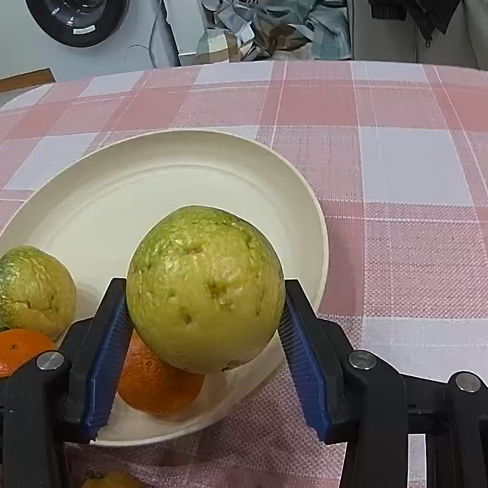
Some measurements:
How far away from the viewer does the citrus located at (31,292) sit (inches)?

6 inches

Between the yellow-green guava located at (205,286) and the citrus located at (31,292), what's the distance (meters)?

0.10 meters

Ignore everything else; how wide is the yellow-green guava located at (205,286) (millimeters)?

46 millimeters

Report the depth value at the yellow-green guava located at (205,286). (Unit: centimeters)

9 centimeters

